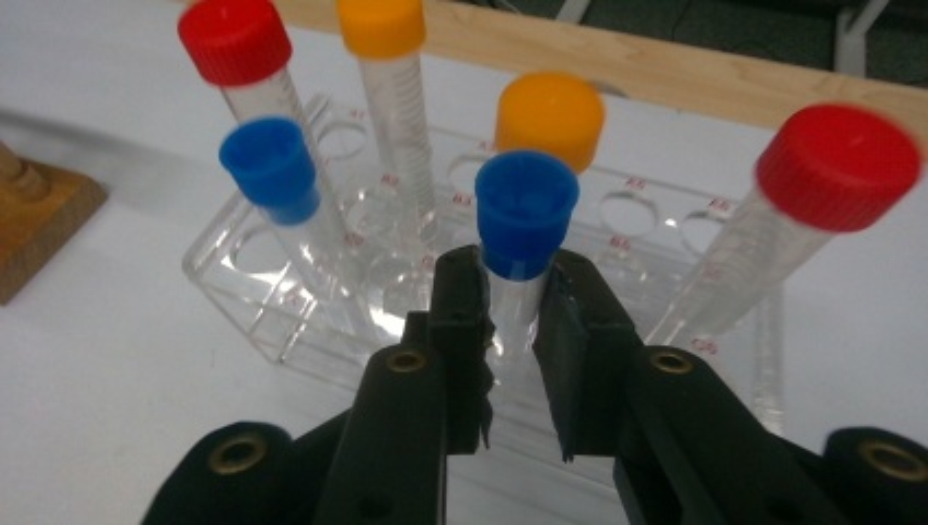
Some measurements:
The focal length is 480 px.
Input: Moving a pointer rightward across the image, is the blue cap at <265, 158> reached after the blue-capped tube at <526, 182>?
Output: no
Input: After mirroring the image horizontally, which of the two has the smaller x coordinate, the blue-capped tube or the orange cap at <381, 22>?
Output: the blue-capped tube
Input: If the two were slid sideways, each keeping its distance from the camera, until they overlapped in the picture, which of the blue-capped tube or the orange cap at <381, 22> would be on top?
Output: the blue-capped tube
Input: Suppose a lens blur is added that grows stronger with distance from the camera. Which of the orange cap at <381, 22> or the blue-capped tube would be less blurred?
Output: the blue-capped tube
